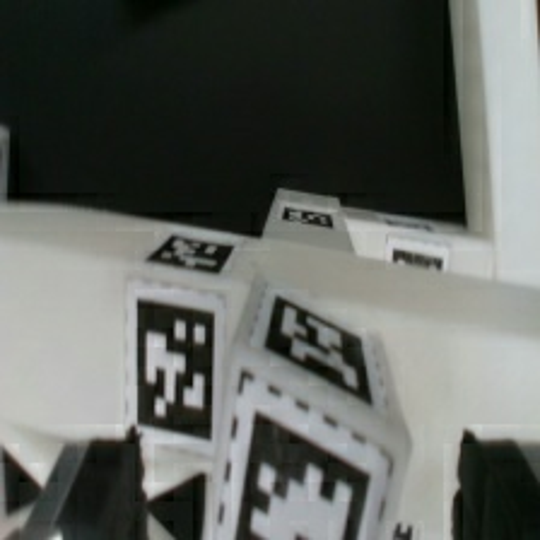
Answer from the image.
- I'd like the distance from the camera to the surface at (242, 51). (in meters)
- 0.18 meters.
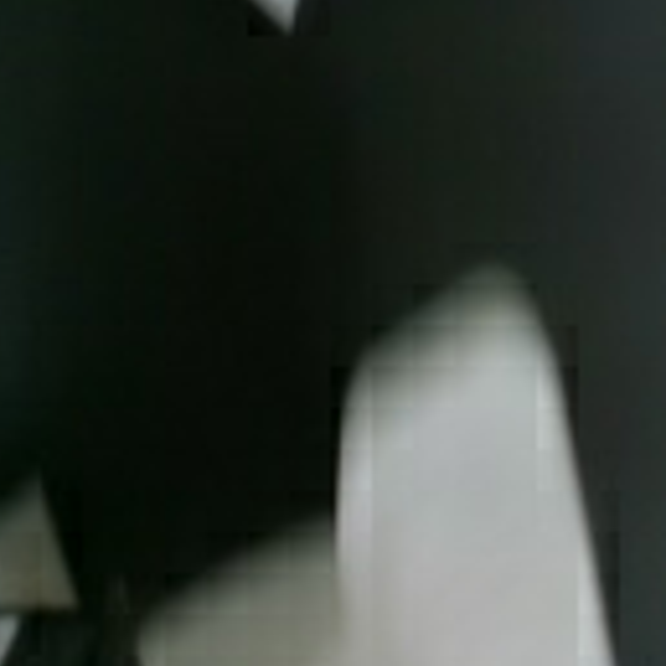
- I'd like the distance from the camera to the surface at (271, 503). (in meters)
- 0.22 meters.
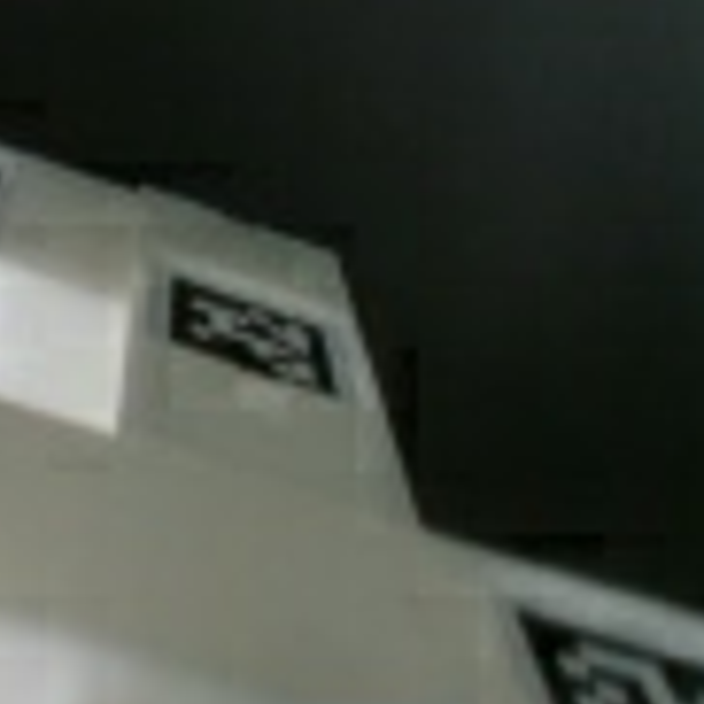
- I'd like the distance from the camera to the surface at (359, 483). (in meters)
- 0.13 meters.
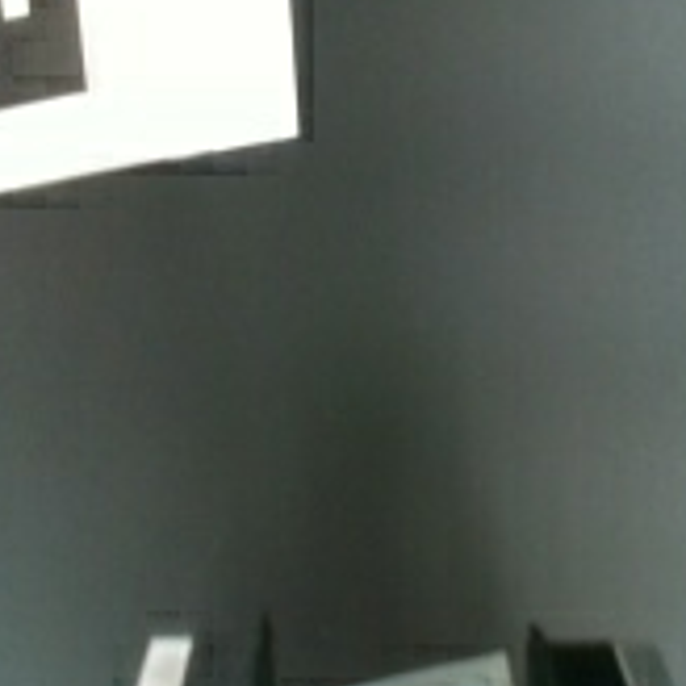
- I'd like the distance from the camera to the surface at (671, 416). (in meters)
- 0.17 meters.
